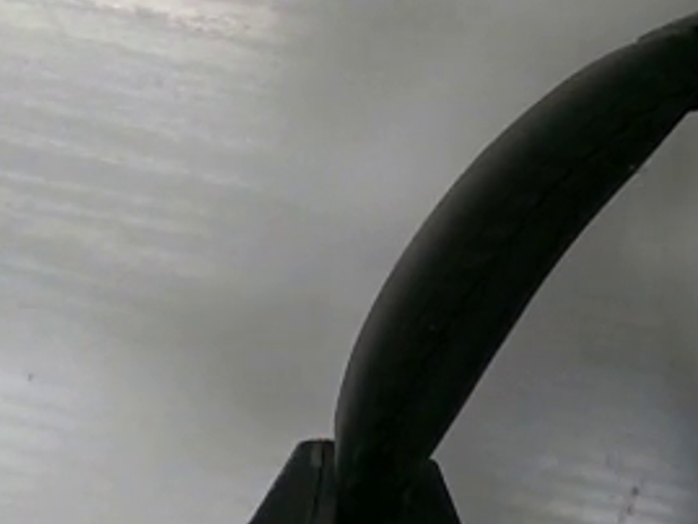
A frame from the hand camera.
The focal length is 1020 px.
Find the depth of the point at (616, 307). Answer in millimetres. Roughly 177 millimetres from the viewpoint.
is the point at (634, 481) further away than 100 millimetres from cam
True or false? true
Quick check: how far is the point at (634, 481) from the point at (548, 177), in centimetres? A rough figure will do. It's about 9 centimetres.
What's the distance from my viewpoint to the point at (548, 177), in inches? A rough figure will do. Roughly 4 inches.
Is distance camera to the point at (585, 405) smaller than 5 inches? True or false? false
